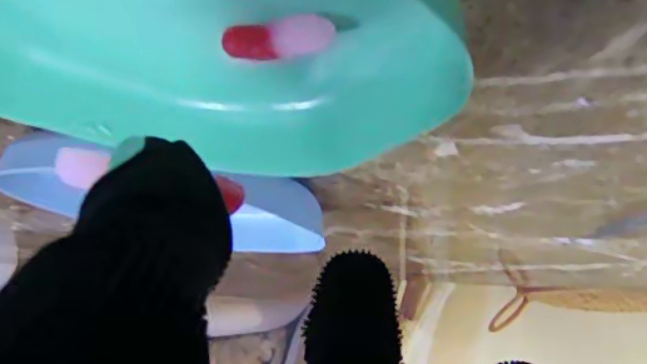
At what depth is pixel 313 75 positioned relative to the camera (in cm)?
18.5

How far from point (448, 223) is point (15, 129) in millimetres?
213

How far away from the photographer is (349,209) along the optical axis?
1.175 ft

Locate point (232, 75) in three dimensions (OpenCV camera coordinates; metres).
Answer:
(-0.026, -0.029, 0.194)

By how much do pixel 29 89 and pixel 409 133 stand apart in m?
0.10

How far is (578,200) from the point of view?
0.29 metres

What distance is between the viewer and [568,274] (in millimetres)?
437

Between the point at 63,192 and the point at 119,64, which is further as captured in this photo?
the point at 63,192

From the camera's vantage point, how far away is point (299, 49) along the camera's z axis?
17.5 centimetres

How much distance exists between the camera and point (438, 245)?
416 mm

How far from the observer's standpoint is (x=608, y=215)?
30.7cm

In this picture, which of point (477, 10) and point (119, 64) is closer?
point (477, 10)

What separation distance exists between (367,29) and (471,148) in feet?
0.33

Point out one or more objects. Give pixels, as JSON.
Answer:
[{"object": "small pink-and-red candy", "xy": [80, 165]}]

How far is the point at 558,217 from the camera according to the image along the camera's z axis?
318mm

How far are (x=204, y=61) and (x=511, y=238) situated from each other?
23.2cm

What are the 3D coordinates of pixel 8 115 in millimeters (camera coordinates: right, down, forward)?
(-88, -18, 191)

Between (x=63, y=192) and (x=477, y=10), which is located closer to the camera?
(x=477, y=10)
